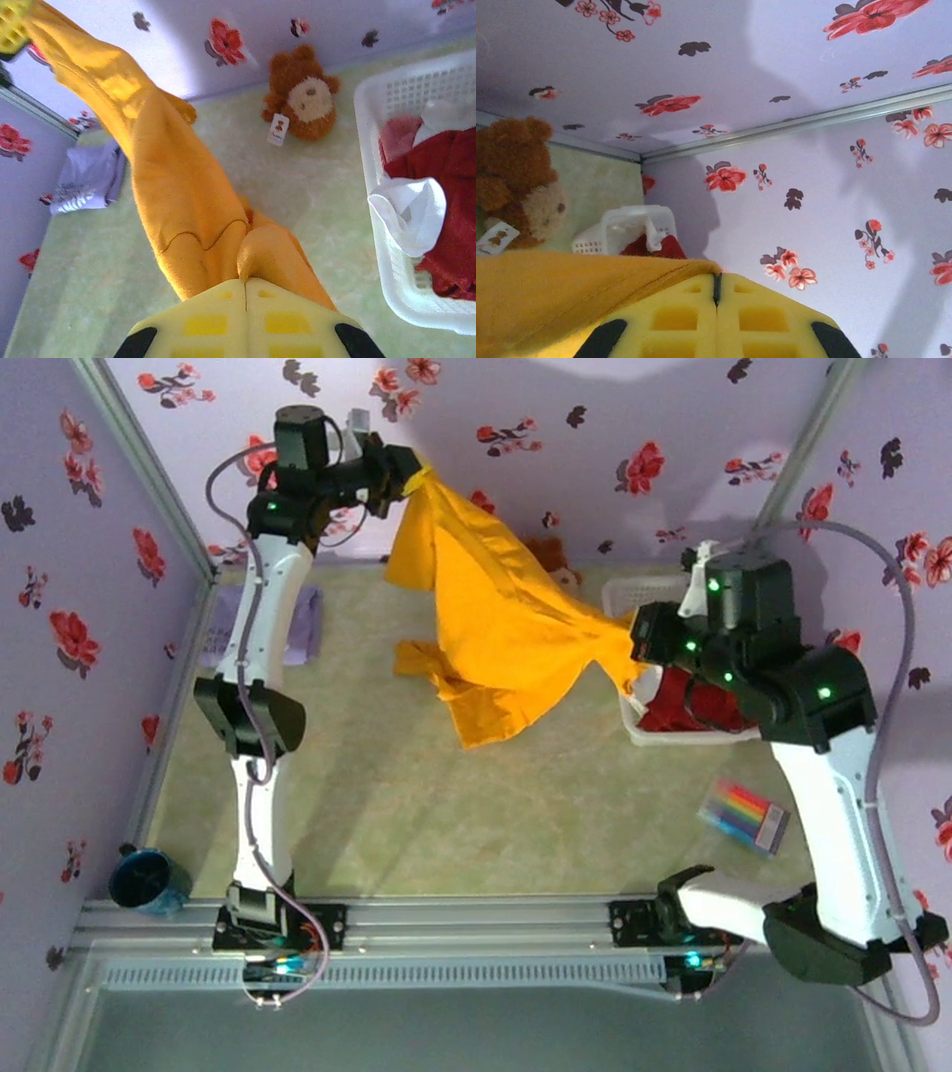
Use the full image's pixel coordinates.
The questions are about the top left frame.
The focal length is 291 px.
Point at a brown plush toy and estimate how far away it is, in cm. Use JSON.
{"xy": [305, 97], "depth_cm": 49.7}
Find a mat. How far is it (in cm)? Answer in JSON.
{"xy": [90, 261], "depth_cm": 66.5}
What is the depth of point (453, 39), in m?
0.54
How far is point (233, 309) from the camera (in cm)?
7.1
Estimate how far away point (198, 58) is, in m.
0.65
